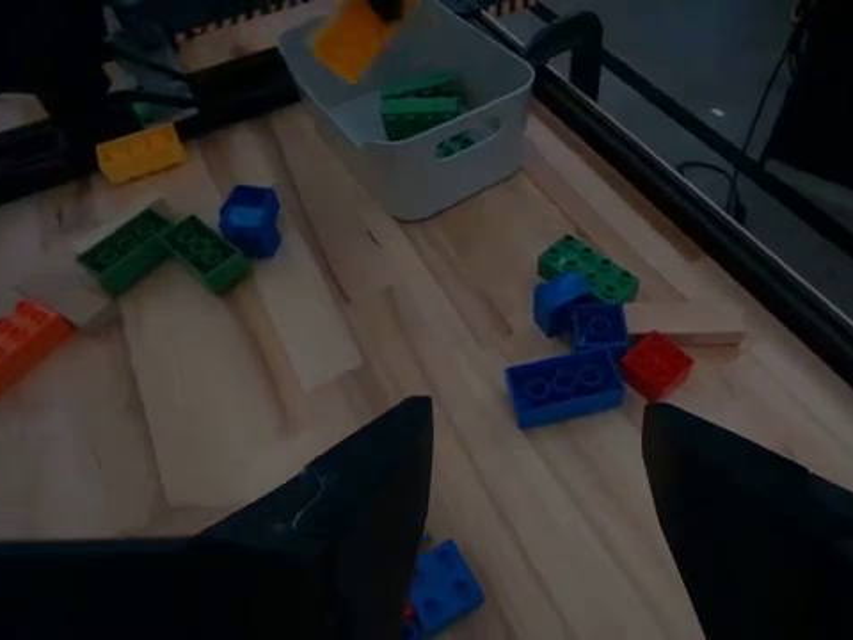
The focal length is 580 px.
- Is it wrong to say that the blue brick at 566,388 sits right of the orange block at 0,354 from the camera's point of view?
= no
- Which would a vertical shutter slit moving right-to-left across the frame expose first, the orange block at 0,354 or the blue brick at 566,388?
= the blue brick
